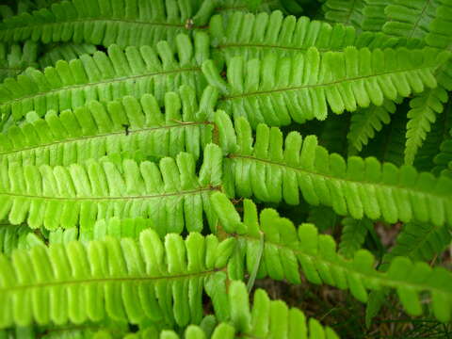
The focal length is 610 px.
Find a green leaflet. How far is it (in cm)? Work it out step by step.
Position in the image: (321, 83)
Edge pixels: (221, 92), (447, 56)
Span in pixels = √((447 - 221)² + (92 - 56)²) = 229 px
Actual span ≈ 10.0 cm
Distance from the camera = focal length × actual span / span in pixels = 610 × 10.0 / 229 = 26.6 cm
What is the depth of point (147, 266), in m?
0.24
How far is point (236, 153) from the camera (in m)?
0.27
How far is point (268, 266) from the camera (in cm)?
24.6
